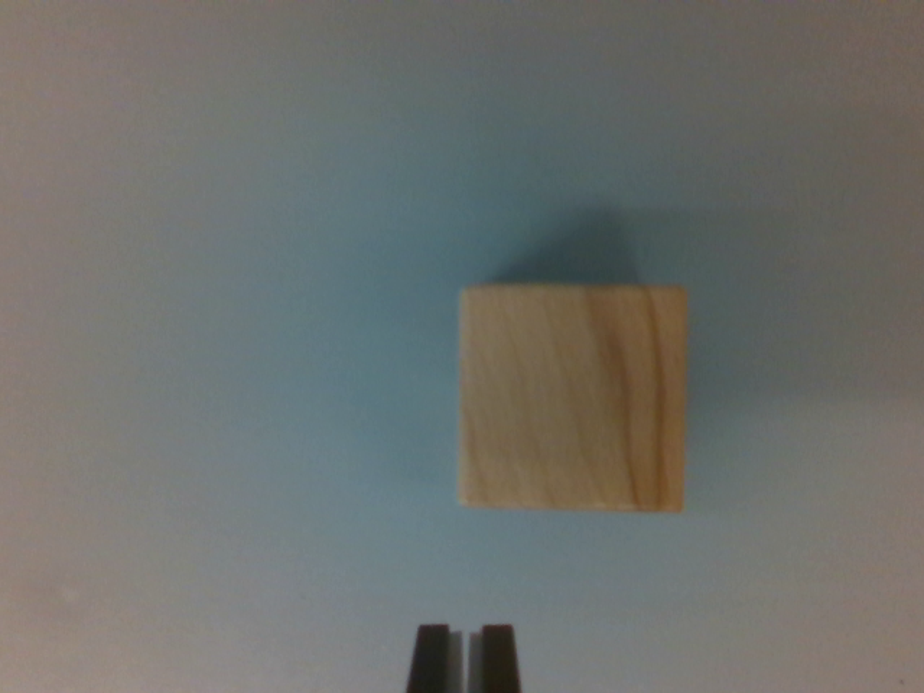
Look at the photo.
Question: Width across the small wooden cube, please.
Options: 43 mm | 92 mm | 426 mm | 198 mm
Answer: 43 mm

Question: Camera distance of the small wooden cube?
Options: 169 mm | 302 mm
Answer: 169 mm

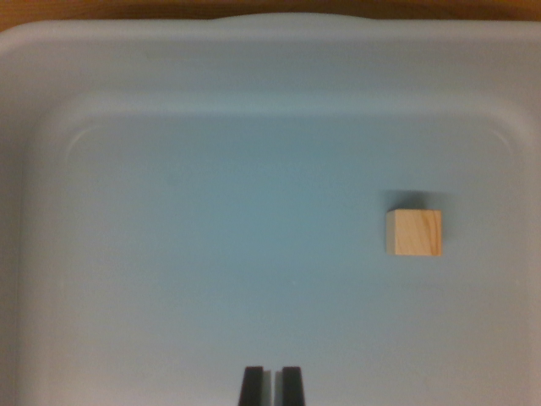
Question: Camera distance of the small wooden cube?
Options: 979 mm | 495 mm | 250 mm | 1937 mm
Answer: 495 mm

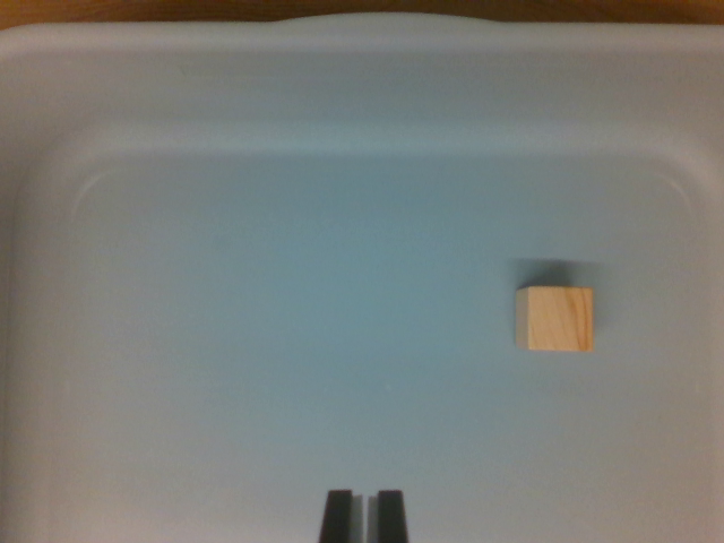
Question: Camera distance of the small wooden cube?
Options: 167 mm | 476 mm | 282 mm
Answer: 476 mm

